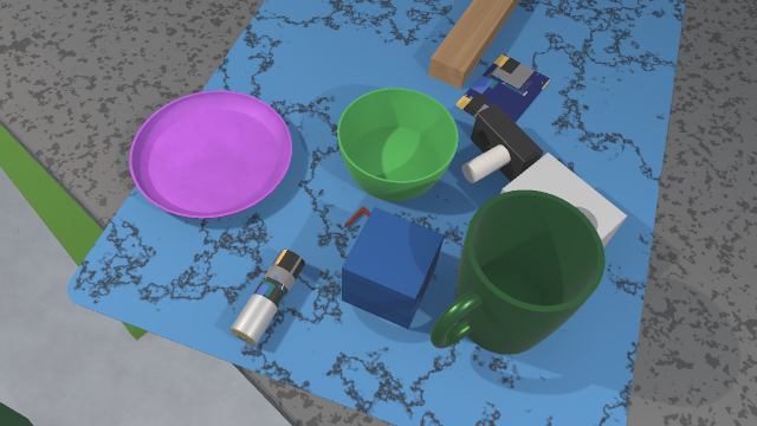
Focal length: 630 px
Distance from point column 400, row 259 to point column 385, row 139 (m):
0.15 m
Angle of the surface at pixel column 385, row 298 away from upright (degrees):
0°
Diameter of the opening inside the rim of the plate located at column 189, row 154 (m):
0.13 m
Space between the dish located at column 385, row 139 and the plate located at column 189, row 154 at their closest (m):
0.04 m
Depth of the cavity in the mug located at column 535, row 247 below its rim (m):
0.09 m
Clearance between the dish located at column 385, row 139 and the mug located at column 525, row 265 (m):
0.06 m
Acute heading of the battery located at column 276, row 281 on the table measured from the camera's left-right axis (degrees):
64°
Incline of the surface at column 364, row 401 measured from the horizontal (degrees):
0°
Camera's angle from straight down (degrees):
32°
